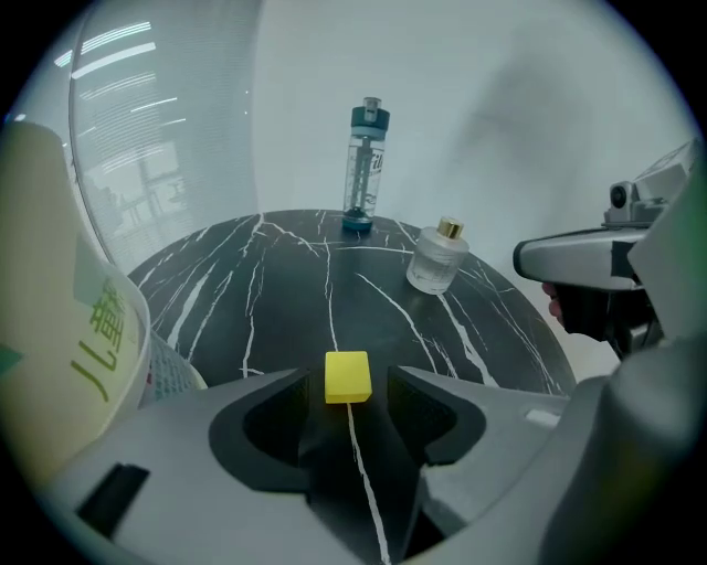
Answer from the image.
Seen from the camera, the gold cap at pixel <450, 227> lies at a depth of 176 mm.
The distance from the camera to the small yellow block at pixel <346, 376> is 91 mm.
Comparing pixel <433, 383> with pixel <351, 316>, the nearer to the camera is pixel <433, 383>.
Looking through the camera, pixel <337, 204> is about 704 mm away.
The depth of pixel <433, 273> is 203 mm.
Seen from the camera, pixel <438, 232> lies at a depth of 189 mm.
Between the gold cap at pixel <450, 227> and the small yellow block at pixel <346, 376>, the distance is 191 mm.
